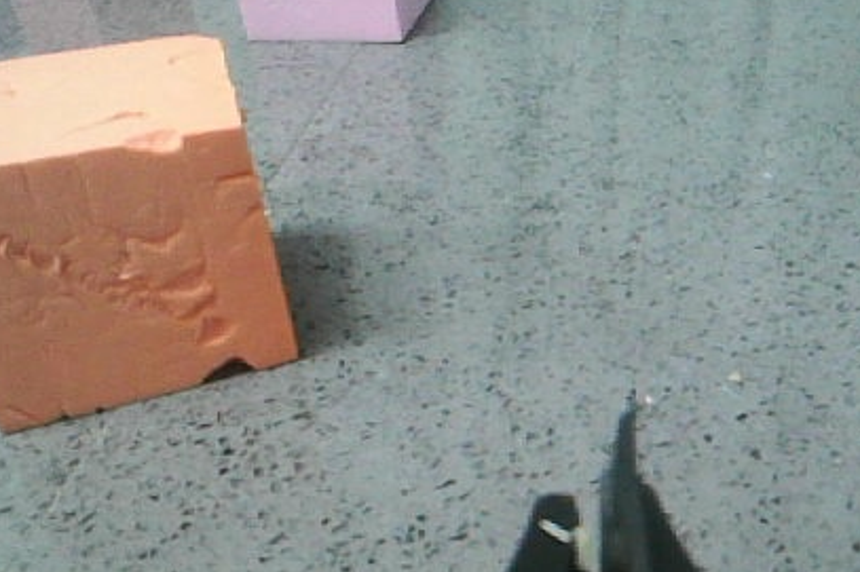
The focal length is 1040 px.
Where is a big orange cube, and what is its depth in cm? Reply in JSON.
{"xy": [102, 224], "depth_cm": 20.6}
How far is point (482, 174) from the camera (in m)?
0.32
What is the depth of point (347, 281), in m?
0.27
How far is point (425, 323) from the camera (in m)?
0.25
